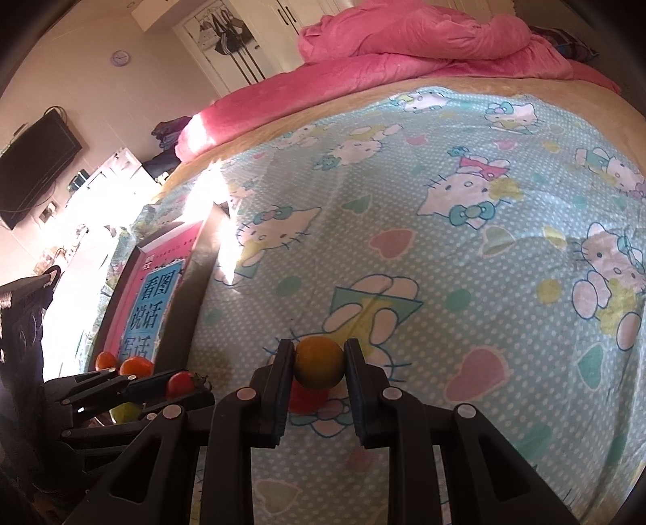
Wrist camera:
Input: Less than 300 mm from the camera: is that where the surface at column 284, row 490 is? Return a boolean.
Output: True
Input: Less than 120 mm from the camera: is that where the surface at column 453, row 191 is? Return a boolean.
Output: False
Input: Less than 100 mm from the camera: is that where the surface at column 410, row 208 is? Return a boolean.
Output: False
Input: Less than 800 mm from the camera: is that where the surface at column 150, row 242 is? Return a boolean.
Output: True
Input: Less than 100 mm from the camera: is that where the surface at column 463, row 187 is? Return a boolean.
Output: False
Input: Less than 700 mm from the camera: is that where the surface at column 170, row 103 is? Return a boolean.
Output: False
